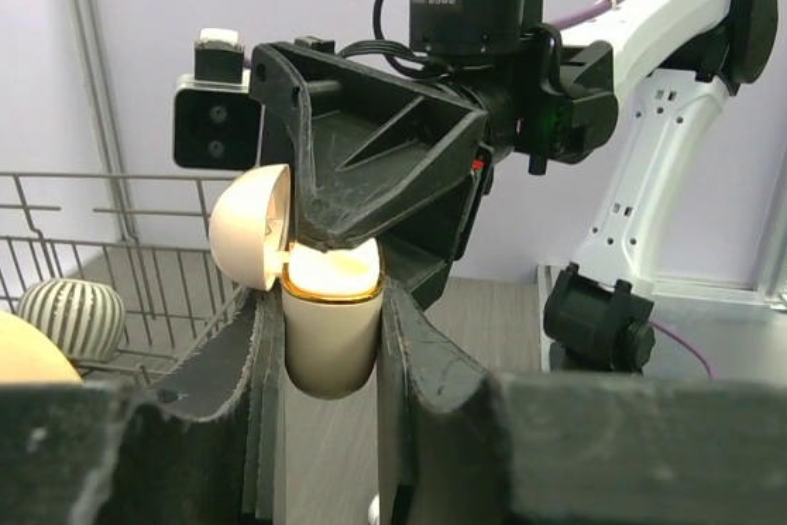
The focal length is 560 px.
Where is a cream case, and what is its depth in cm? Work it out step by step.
Location: (334, 287)
Edges: (246, 174), (371, 370)
Apparent span = √((371 - 246)² + (370 - 174)²) = 232 px
True span ≈ 5.2 cm
Depth = focal length × true span / apparent span = 560 × 5.2 / 232 = 12.6 cm
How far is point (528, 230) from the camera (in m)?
0.816
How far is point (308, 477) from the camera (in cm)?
48.8
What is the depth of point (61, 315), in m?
0.511
